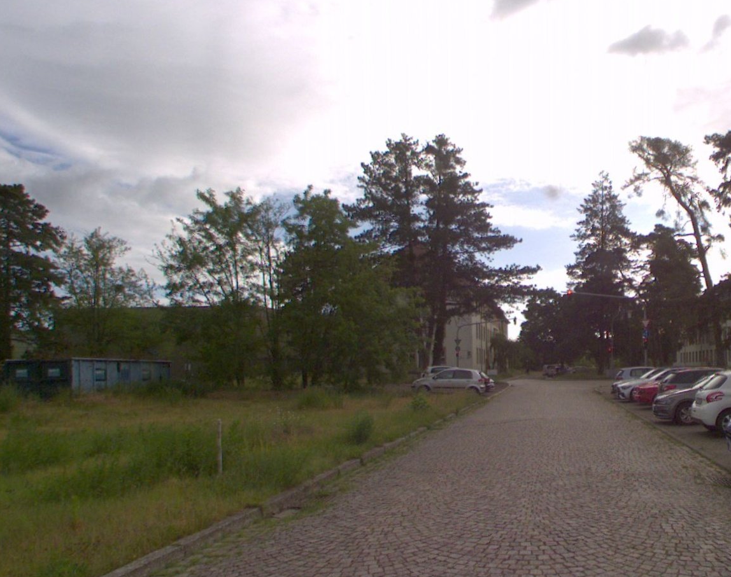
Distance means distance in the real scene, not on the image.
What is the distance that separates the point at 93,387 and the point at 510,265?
34.6 metres

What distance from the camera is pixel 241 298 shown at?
97.6 ft

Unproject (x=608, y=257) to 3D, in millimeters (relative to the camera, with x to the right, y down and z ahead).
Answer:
(27497, -3934, 66773)

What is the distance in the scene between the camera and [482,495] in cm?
715

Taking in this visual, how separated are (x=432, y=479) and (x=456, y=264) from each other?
4378 cm

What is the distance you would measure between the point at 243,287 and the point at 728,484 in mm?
29054

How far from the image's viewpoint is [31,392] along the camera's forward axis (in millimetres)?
23360

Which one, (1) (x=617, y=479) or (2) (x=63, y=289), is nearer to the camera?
(1) (x=617, y=479)

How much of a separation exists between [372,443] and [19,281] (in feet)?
196

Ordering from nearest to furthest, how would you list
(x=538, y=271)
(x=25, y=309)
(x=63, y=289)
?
(x=538, y=271) < (x=25, y=309) < (x=63, y=289)

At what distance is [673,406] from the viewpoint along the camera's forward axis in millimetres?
14598

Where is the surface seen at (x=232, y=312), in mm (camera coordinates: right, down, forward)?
(-5462, 1145, 30375)

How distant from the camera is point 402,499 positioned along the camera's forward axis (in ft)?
23.8

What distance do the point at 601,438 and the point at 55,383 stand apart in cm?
2174

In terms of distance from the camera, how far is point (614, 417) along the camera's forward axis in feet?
55.3

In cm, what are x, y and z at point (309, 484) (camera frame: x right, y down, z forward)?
(-69, 261, 860)

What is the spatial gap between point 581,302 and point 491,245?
22134mm

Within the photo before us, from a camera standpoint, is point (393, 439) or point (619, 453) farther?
point (393, 439)

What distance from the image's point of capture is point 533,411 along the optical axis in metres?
19.5

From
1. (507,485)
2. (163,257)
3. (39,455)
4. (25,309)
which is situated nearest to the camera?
(507,485)

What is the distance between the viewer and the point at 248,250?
34.2 m

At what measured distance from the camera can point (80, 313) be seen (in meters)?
61.4

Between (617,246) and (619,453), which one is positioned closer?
(619,453)
